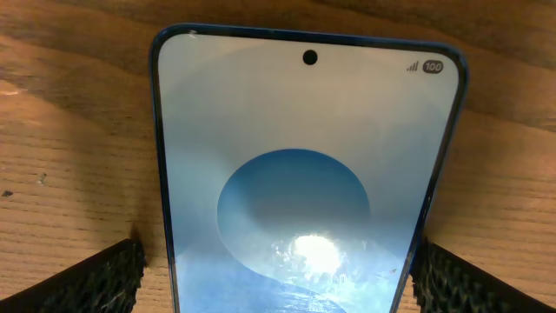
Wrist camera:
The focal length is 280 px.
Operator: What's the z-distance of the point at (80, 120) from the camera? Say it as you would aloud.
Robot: Eight centimetres
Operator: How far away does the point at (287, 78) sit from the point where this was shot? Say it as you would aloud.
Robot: Seven centimetres
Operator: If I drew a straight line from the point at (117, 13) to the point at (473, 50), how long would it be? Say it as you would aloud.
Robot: Nine centimetres
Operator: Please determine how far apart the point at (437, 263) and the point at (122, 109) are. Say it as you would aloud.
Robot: Ten centimetres
